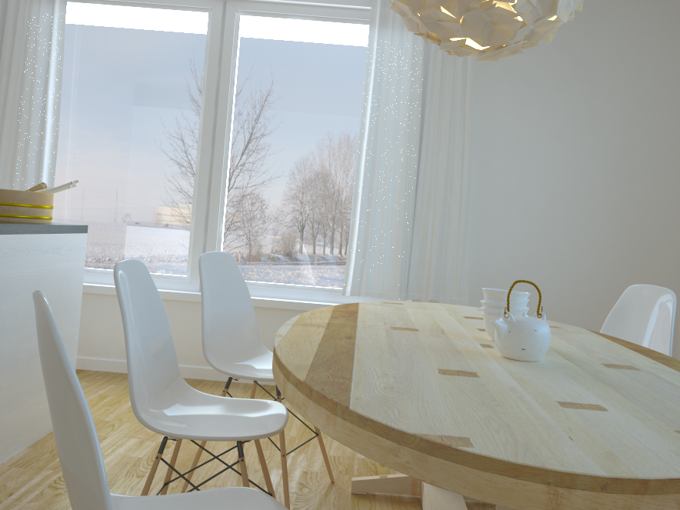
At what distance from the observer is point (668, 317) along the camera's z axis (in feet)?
8.93

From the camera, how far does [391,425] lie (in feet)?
3.67

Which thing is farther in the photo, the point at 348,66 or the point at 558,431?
the point at 348,66

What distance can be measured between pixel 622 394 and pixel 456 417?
504 mm

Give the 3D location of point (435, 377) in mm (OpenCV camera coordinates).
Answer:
(212, 270, 1517)

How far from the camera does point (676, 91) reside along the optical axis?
424 cm

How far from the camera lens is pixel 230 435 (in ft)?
5.98

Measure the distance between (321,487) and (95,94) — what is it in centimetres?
303

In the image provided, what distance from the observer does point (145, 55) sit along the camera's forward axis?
175 inches

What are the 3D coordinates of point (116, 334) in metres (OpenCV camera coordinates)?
(-1.43, 0.50, 4.44)

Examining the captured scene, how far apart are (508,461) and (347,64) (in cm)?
375

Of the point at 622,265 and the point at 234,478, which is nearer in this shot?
the point at 234,478

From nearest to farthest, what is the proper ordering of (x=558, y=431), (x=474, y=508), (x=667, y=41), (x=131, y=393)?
(x=558, y=431)
(x=131, y=393)
(x=474, y=508)
(x=667, y=41)

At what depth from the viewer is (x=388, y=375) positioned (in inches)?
59.2

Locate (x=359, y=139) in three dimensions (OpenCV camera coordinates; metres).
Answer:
(0.13, -0.74, 4.31)

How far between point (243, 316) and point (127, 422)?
1.00 meters

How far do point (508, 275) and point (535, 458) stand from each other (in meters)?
3.42

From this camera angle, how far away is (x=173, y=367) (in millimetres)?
2179

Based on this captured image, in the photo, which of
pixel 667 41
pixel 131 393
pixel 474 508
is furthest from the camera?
pixel 667 41

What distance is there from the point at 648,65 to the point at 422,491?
3.11 meters

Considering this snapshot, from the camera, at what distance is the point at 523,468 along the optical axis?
980 millimetres

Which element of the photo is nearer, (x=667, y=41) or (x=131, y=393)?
(x=131, y=393)

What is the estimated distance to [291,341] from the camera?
1.83 m
